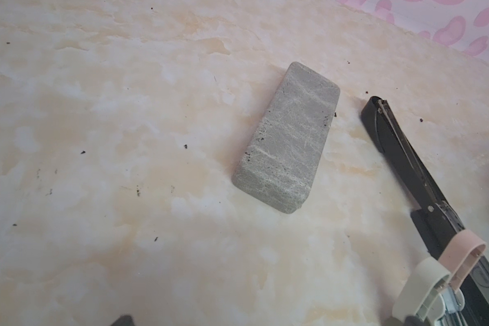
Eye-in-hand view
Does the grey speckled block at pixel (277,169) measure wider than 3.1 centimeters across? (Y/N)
Y.

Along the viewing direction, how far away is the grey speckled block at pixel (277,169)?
23.3 centimeters.

